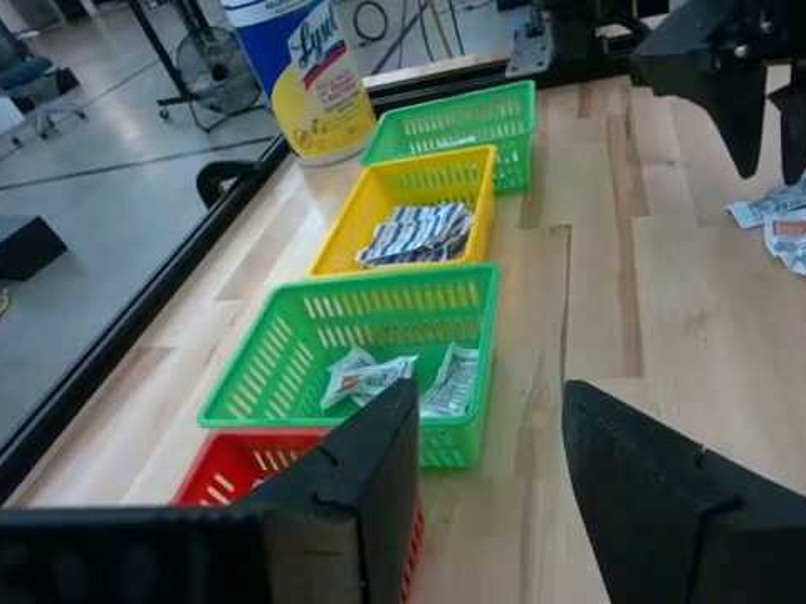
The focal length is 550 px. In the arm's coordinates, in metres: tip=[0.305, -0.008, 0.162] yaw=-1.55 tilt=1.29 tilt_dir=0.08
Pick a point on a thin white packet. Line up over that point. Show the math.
Thin white packet: pixel (783, 200)
Spot straight below the gripper: below the image
Offset right in the image ~ 0.202 m
Offset up in the image ~ 0.267 m
Image right, in the arm's axes = (cos(yaw), sin(yaw)) = (cos(-1.55), sin(-1.55)) = (0.021, -1.000)
Image up, in the arm's axes = (-sin(yaw), cos(yaw)) = (1.000, 0.021)
Move = offset right * image right + offset up * image up = 0.202 * (0.021, -1.000) + 0.267 * (1.000, 0.021) = (0.271, -0.196) m
Goal = tip + move = (0.305, -0.008) + (0.271, -0.196) = (0.576, -0.204) m
Distance to move = sqrt(0.271**2 + (-0.196)**2) = 0.334 m
Already lined up (within 0.02 m)? 0.334 >= 0.02, so no
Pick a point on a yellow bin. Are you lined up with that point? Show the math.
Yellow bin: pixel (447, 177)
Spot straight below the gripper: below the image
Offset right in the image ~ -0.029 m
Offset up in the image ~ 0.355 m
Image right, in the arm's axes = (cos(yaw), sin(yaw)) = (cos(-1.55), sin(-1.55)) = (0.021, -1.000)
Image up, in the arm's axes = (-sin(yaw), cos(yaw)) = (1.000, 0.021)
Move = offset right * image right + offset up * image up = -0.029 * (0.021, -1.000) + 0.355 * (1.000, 0.021) = (0.354, 0.036) m
Goal = tip + move = (0.305, -0.008) + (0.354, 0.036) = (0.659, 0.028) m
Distance to move = sqrt(0.354**2 + 0.036**2) = 0.356 m
Lined up (within 0.02 m)? 0.356 >= 0.02, so no
